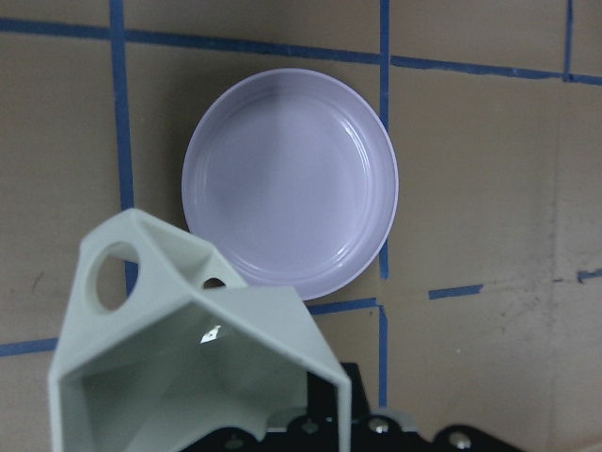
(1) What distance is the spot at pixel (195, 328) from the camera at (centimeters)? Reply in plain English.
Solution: Its depth is about 18.6 centimetres.
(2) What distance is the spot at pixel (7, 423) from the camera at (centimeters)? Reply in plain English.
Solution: Its depth is about 33.8 centimetres.
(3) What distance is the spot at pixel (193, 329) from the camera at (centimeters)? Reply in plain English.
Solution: Its depth is about 18.5 centimetres.
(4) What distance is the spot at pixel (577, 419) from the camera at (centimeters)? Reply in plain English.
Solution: Its depth is about 58.0 centimetres.
